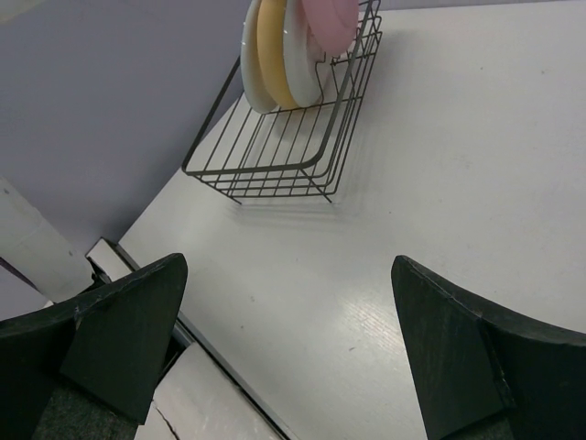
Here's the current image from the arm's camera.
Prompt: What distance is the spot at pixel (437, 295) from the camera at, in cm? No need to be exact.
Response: 10 centimetres.

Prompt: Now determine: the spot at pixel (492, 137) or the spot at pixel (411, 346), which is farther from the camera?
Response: The spot at pixel (492, 137).

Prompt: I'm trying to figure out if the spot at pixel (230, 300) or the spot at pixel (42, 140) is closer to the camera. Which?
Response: The spot at pixel (230, 300).

